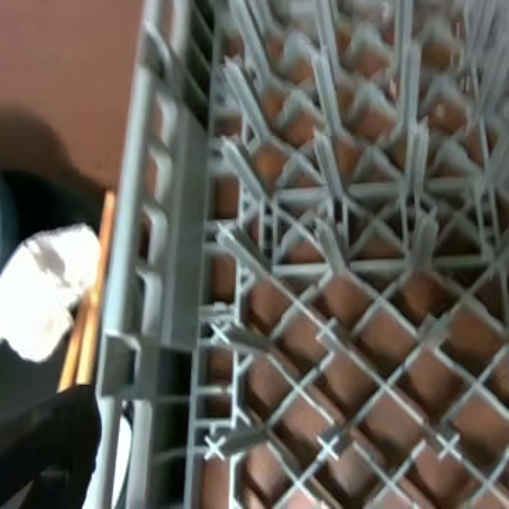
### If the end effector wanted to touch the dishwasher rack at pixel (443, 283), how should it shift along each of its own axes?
Right: 76 millimeters, down: 71 millimeters, forward: 192 millimeters

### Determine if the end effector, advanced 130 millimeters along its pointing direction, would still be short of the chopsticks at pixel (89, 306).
Yes

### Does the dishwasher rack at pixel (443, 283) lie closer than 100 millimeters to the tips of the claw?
No

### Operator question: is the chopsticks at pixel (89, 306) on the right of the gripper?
No

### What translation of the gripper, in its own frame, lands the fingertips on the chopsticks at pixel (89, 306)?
Left: 168 millimeters, down: 99 millimeters, forward: 208 millimeters

